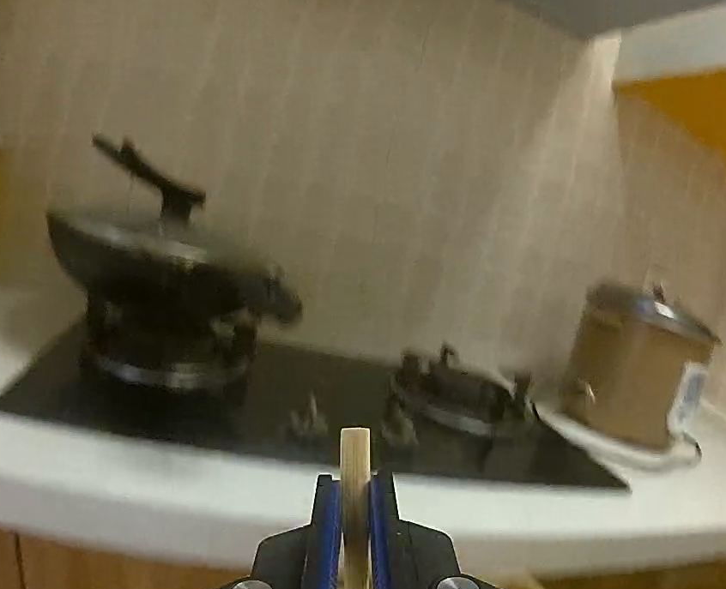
Which has the larger depth value, pixel (231, 535) or pixel (218, 92)?
pixel (218, 92)
ok so pixel (522, 344) and pixel (281, 571), which one is further away from the camera in this shot
pixel (522, 344)
Pixel (83, 435) is it farther from camera than pixel (377, 27)? Answer yes or no.
no
